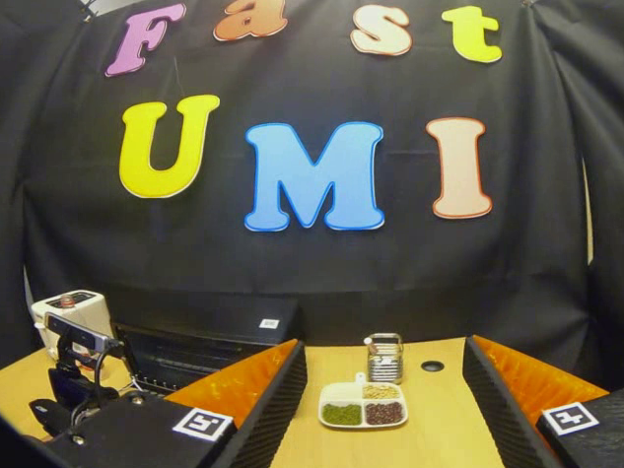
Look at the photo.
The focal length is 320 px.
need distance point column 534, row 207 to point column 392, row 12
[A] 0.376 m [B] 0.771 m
B
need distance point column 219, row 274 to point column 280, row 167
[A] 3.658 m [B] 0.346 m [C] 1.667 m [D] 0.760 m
B
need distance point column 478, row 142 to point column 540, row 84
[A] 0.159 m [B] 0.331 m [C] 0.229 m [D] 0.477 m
B
